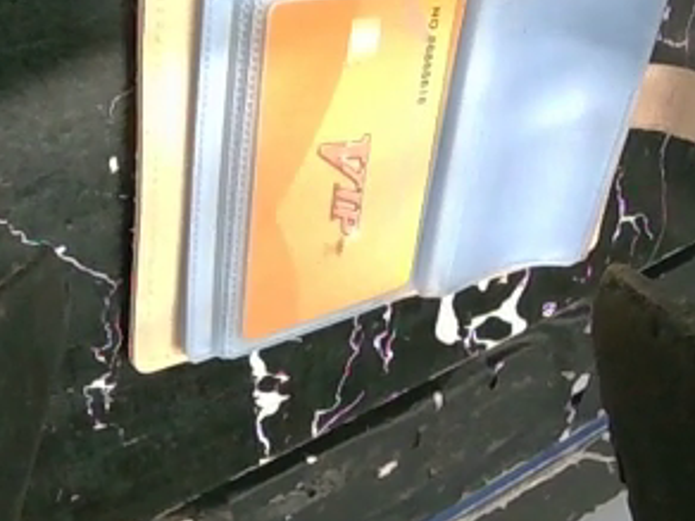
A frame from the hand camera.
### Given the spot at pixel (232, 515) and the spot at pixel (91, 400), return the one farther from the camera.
spot at pixel (232, 515)

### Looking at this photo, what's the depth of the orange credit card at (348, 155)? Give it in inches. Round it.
9

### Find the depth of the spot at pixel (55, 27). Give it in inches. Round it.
7

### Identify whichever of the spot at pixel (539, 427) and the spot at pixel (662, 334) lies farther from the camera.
spot at pixel (539, 427)

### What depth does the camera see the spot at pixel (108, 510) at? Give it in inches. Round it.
10

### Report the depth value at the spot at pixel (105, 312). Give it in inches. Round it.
9

